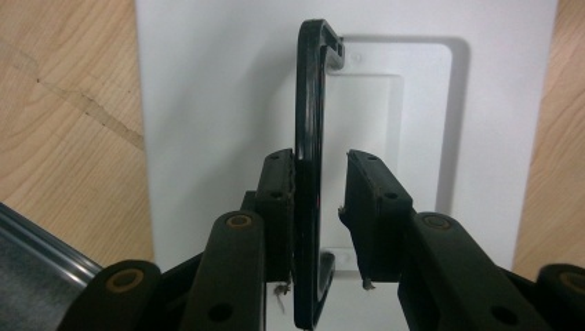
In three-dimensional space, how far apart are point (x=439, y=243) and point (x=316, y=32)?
6.3 centimetres
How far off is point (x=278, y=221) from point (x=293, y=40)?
10.9 centimetres
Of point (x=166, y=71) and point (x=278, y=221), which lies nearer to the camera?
point (x=278, y=221)
